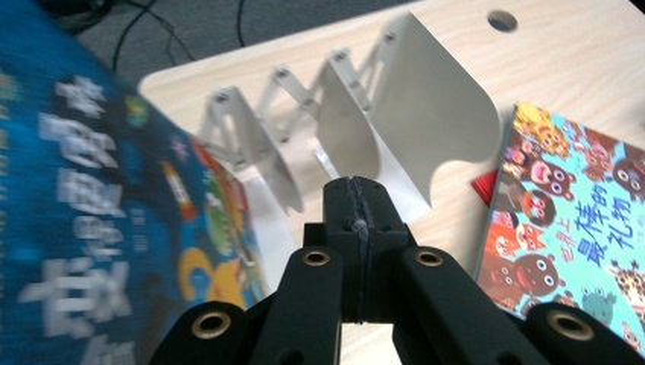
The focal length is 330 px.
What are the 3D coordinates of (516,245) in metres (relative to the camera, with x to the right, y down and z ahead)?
(0.204, 0.066, 0.346)

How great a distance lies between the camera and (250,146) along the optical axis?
327 mm

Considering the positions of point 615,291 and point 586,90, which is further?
point 586,90

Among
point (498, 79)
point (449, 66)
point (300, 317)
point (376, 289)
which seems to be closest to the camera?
point (300, 317)

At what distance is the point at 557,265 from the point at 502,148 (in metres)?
0.160

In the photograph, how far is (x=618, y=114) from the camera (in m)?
0.471

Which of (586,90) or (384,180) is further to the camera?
(586,90)

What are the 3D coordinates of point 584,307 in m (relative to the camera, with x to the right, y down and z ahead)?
(0.259, 0.124, 0.324)

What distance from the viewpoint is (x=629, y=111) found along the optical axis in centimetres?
47.5

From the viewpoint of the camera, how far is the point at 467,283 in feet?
0.208

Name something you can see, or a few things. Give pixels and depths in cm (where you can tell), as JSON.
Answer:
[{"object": "rack", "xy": [396, 120], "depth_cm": 37.2}, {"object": "book", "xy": [92, 212]}]

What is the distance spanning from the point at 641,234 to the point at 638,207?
34 mm

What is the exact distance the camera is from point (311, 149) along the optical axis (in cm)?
40.9

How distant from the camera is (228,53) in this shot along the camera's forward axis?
18.00 inches

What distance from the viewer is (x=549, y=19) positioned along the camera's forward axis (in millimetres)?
538

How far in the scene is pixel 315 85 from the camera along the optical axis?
307 mm

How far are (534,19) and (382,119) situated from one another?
1.187 feet

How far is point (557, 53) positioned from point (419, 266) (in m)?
0.600
